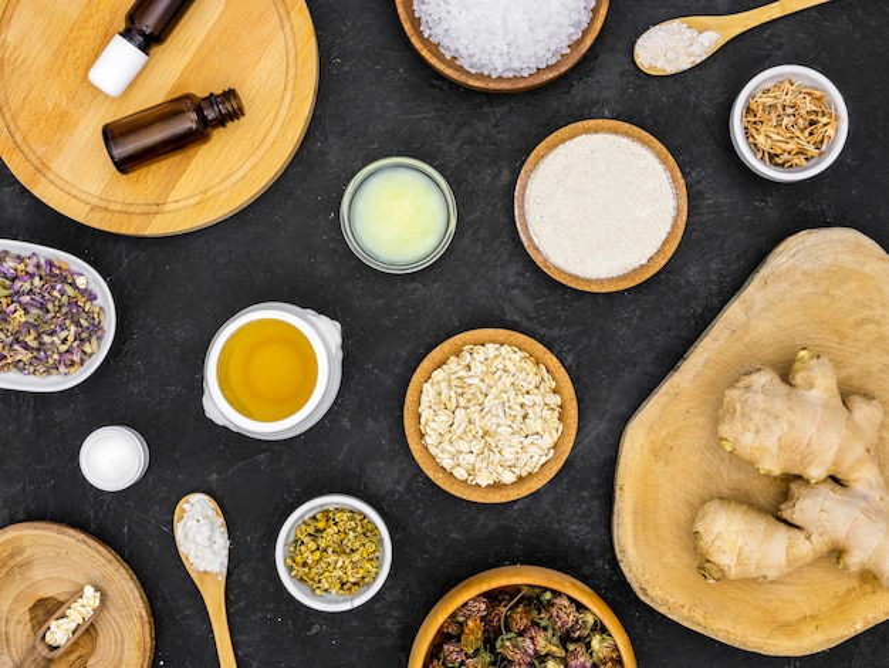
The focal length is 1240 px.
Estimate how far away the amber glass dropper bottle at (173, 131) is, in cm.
68.6
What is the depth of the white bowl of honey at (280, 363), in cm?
70.5
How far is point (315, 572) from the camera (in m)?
0.72
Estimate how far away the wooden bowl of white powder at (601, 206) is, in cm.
72.0
